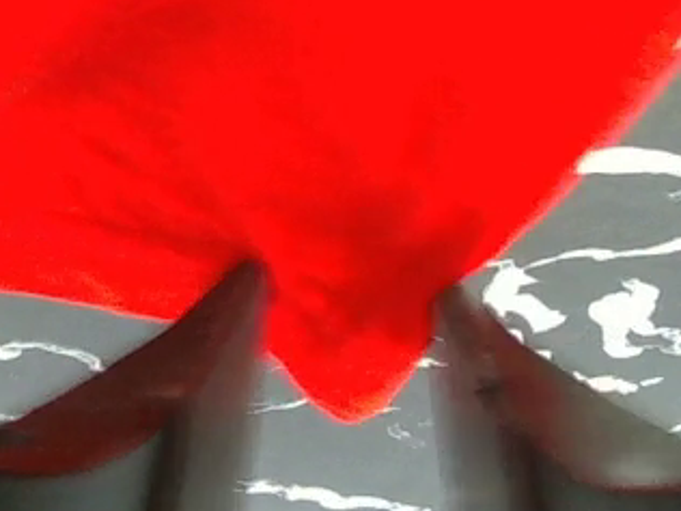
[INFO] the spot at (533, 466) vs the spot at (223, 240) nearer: The spot at (533, 466).
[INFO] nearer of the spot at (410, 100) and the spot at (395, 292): The spot at (410, 100).
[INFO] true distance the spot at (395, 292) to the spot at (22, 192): 6 cm.
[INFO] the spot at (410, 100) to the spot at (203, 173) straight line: 3 cm.
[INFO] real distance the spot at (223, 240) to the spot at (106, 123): 3 cm.
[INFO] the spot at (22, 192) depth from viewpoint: 13 cm.
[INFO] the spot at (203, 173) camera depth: 12 cm.
